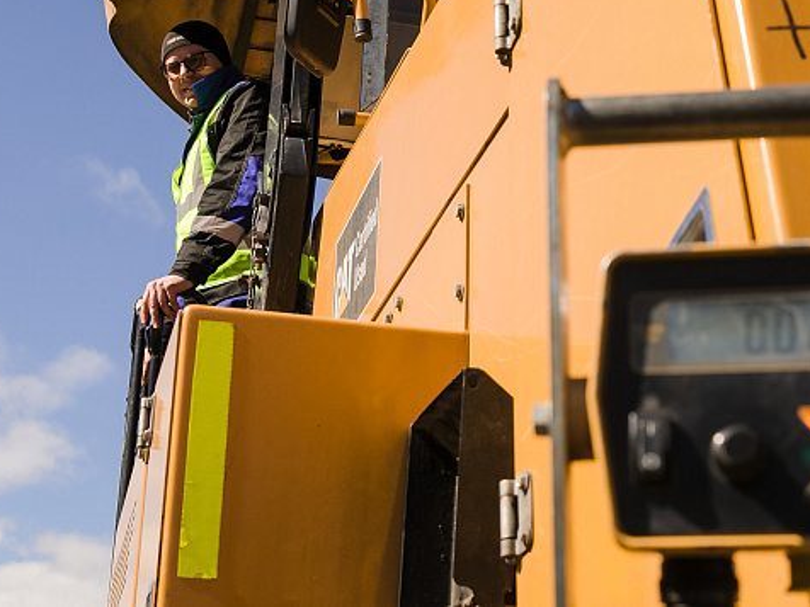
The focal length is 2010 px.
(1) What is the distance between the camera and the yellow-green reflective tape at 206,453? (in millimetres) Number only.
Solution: 3647
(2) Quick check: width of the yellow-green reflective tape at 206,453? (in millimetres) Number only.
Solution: 68
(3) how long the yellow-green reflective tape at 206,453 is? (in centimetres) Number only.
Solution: 45.8
